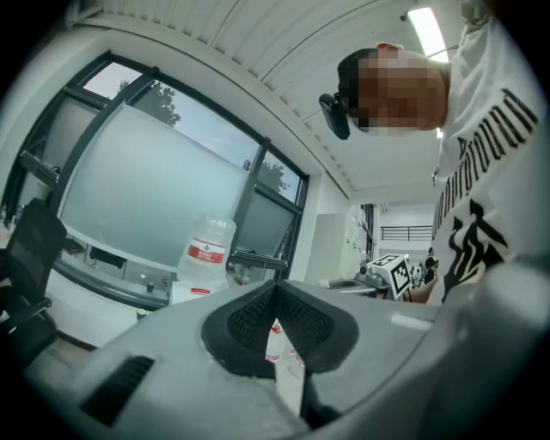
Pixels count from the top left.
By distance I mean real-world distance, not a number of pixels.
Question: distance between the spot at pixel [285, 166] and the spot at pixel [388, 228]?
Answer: 7.80 m

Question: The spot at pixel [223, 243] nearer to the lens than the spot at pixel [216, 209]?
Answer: yes

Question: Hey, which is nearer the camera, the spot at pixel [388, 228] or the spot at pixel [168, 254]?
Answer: the spot at pixel [168, 254]

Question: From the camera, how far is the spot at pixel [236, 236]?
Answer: 1.29 m

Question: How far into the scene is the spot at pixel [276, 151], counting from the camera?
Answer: 1.79 m

